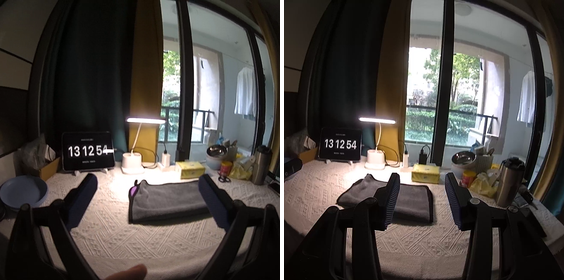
- Which is closer to the camera if you compare the yellow tissue pack at (190, 170) and the white textured tablecloth at (147, 237)? Tell me briefly.
- Going with the white textured tablecloth.
- Which is closer to the camera if you compare the steel bowl at (216, 151) and the grey towel at (166, 200)? Tell me briefly.
- Going with the grey towel.
- Which is closer to the camera if you compare the point at (202, 215) and the red can at (226, 168)? Tell me briefly.
- Going with the point at (202, 215).
- Which is closer to the camera if you compare the clock tablet at (87, 151) and the point at (254, 138)? Tell me briefly.
- Going with the clock tablet at (87, 151).
